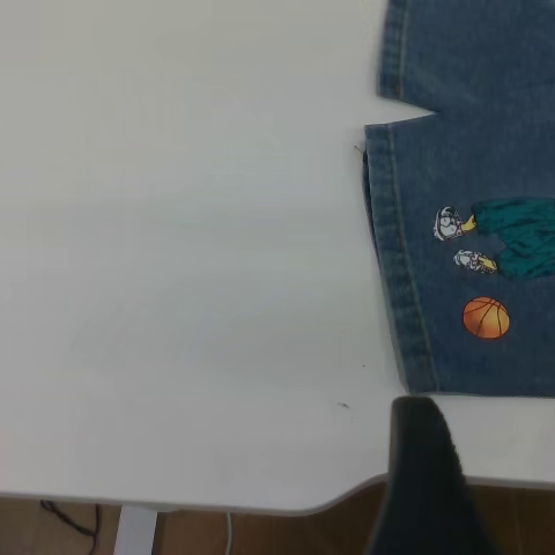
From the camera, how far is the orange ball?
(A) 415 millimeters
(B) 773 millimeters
A
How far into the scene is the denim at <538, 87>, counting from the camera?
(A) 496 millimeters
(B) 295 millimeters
A
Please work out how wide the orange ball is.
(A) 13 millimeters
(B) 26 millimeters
B
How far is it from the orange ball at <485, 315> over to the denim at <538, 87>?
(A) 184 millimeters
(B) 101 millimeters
A
